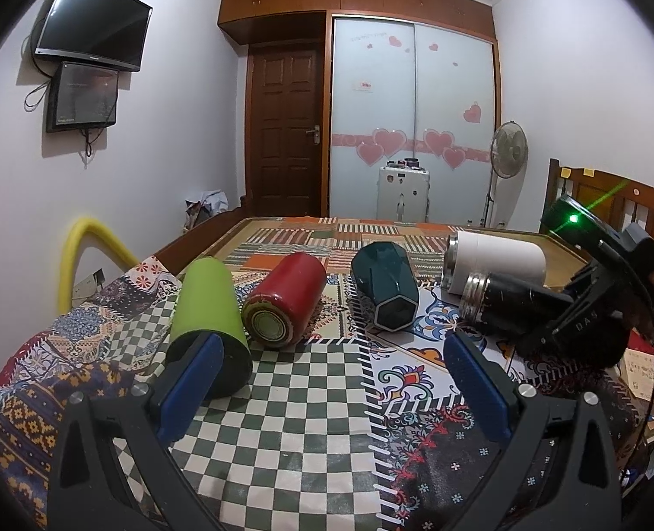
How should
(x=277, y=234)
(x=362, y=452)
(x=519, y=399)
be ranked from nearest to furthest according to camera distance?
(x=519, y=399) < (x=362, y=452) < (x=277, y=234)

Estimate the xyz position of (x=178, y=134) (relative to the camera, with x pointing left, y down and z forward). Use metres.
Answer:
(1.062, -0.916, 1.497)

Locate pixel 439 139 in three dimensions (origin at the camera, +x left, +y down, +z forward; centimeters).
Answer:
(-93.4, -104.9, 189.0)

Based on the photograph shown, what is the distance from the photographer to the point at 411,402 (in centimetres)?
17.4

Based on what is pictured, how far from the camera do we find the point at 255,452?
135mm

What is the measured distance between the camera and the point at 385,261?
273 mm

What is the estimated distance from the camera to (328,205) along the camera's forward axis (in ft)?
7.26

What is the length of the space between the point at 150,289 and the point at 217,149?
81.70 inches

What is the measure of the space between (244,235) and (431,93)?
6.147ft

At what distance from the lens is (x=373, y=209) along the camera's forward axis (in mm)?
2190

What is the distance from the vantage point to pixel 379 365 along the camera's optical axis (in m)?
0.21

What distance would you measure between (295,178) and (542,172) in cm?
231.9

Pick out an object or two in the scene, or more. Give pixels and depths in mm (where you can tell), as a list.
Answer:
- TV (94, 25)
- black cup (513, 303): 215 mm
- green-and-white checked patchwork cloth (290, 420): 162 mm
- sliding door (408, 122): 1867 mm

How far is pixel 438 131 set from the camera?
186.3cm

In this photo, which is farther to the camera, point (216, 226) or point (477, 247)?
point (216, 226)

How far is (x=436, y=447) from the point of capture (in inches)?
5.23

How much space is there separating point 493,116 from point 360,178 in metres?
1.38

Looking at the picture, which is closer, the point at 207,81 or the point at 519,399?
the point at 519,399
